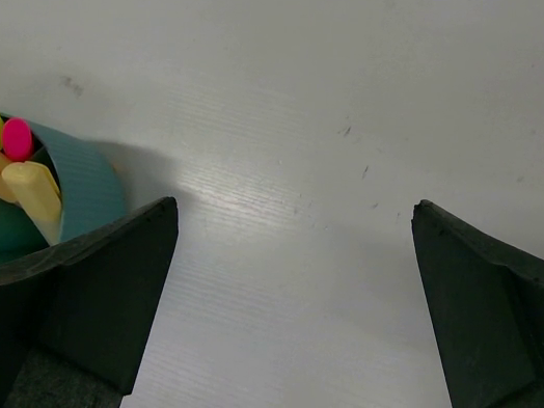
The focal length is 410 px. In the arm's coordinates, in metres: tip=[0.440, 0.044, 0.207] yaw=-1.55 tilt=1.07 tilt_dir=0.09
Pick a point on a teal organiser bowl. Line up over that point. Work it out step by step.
Teal organiser bowl: pixel (3, 236)
Going straight down, the gripper lands at: (331, 224)
Gap right in the picture ≈ -0.211 m
Gap up in the picture ≈ -0.012 m
Picture right, in the arm's axes = (cos(yaw), sin(yaw)) = (cos(-1.55), sin(-1.55)) = (0.021, -1.000)
Picture up, in the arm's axes = (-sin(yaw), cos(yaw)) = (1.000, 0.021)
Move = gap right × picture right + gap up × picture up = -0.211 × (0.021, -1.000) + (-0.012) × (1.000, 0.021) = (-0.016, 0.211) m
Goal = tip + move = (0.440, 0.044) + (-0.016, 0.211) = (0.424, 0.255) m
Length of the move = √((-0.016)² + 0.211²) = 0.212 m
Already lined up (within 0.02 m)? 0.212 ≥ 0.02, so no
